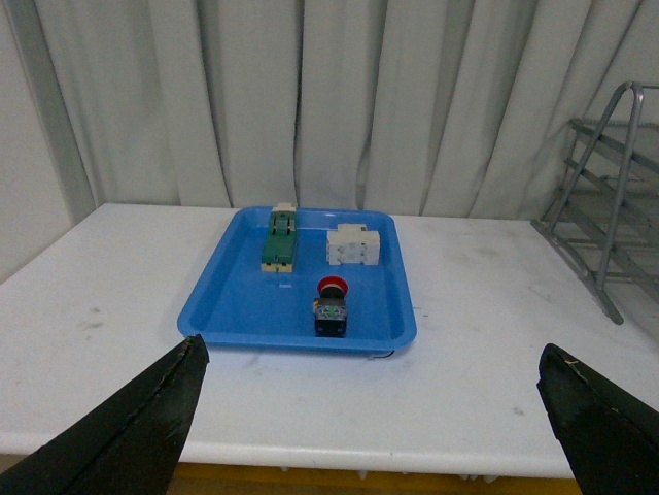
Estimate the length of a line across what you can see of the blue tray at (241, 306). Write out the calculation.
True size: about 26.1 cm
Edges: (201, 275), (405, 283)
Size in the image = sqrt((405 - 201)^2 + (283 - 275)^2) = 204 px
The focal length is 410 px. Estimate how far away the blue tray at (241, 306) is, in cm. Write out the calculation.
Distance from the camera = focal length * true size / size in the image = 410 * 26.1 / 204 = 52.5 cm
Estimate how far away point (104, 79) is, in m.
0.625
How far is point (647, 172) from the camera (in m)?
0.492
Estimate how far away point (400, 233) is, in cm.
69.6
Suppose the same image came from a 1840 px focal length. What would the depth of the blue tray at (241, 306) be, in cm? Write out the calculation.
Distance from the camera = focal length * true size / size in the image = 1840 * 26.1 / 204 = 235.4 cm
